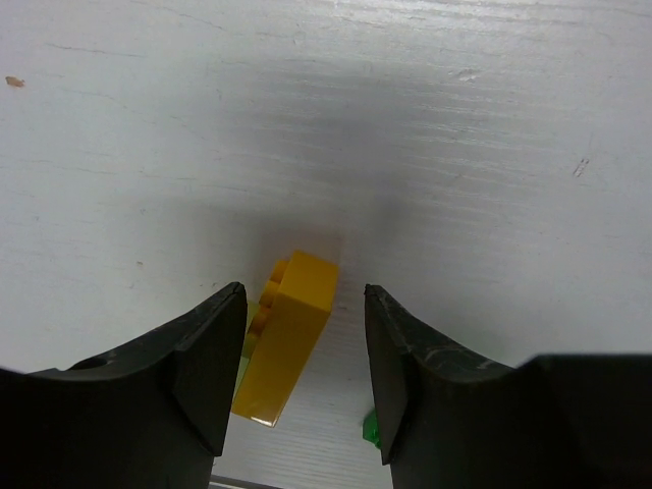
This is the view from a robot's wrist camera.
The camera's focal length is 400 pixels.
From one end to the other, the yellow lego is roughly 7.0 centimetres.
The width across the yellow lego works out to 2.4 centimetres.
